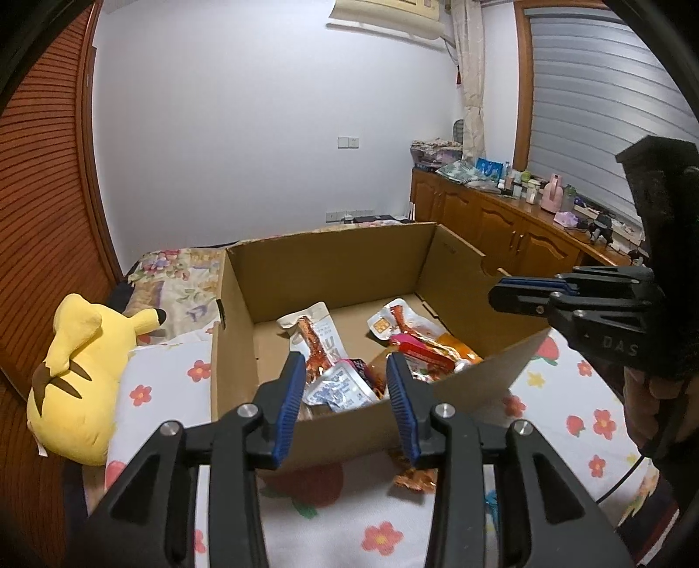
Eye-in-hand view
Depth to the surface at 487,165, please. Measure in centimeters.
163.1 centimeters
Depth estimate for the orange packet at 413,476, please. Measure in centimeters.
18.6 centimeters
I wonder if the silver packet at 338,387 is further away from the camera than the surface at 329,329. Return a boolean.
false
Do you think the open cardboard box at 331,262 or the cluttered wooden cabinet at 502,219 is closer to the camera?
the open cardboard box
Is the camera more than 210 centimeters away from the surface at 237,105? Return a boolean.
false
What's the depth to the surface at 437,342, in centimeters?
33.0 centimeters
